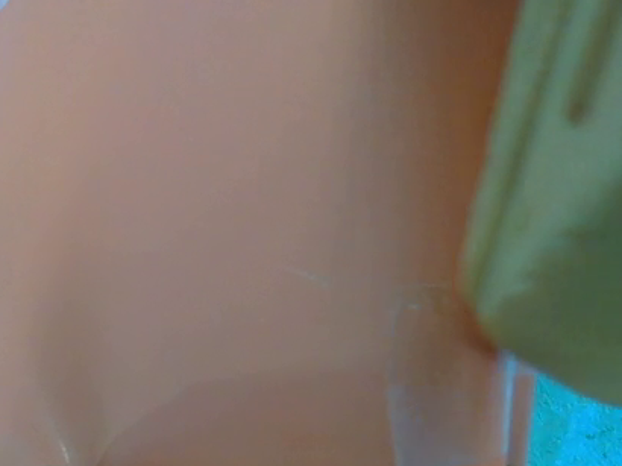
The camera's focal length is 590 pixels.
Input: 200 mm: is the paper at (199, 216) farther than that from the camera?
a) Yes
b) No
Output: b
Input: In this picture, how far from the camera is the point at (469, 188)?
a) 75 mm
b) 30 mm
c) 48 mm
Output: a
Input: The point at (469, 188) from the paper at (199, 216), distance?
a) 38 mm
b) 17 mm
c) 56 mm
d) 25 mm
Output: a
Input: dist the point at (336, 456) to the point at (96, 316)?
a) 44 mm
b) 24 mm
Output: a
Input: Along the viewing direction, how far away is the point at (179, 120)?
a) 90 mm
b) 56 mm
Output: a
Input: Give me the range from the camera to the point at (193, 371).
a) 81 mm
b) 170 mm
Output: a
